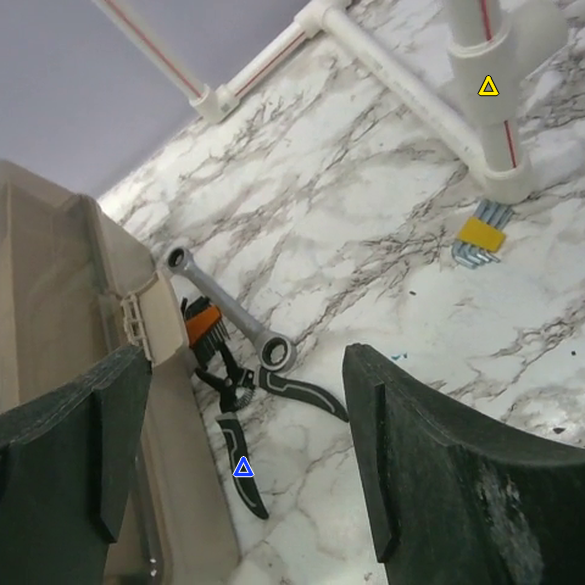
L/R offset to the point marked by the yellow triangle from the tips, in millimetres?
right 137 mm

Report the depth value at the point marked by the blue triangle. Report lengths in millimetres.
approx. 430 mm

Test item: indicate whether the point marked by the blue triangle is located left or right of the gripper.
left

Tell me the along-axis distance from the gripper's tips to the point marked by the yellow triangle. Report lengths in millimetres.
approx. 188 mm

